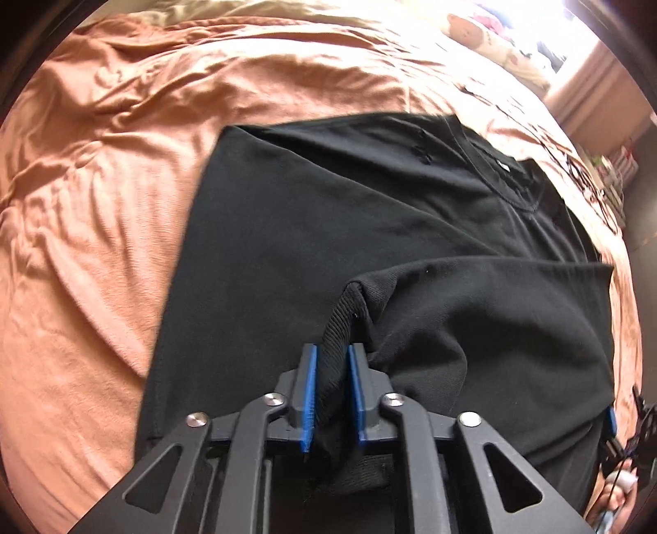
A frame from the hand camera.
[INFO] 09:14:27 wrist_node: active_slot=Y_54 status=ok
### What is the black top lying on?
The black top is lying on the peach-coloured cover.

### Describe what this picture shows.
A gripper with blue-edged fingers is at the sleeve of a black long-sleeved top spread out on a wrinkled peach-coloured cover.

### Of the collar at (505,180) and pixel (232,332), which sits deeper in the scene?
the collar at (505,180)

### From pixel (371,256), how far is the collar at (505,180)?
~21.9 cm

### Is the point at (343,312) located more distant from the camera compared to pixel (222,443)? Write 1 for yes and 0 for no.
1

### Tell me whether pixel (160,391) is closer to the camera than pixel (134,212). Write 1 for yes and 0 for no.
1

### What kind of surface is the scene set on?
It is a soft, wrinkled peach-coloured blanket or sheet, apparently on a bed.

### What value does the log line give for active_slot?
Y_54

